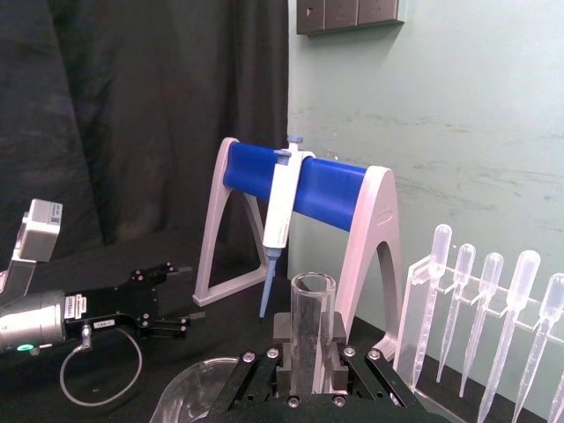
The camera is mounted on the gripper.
The depth of the spot at pixel 368,284 is 0.941 meters.
The depth of the spot at pixel 80,218 is 0.751 meters.
The depth of the spot at pixel 353,70 is 0.789 meters.
The depth of the spot at pixel 205,269 is 0.593 meters.
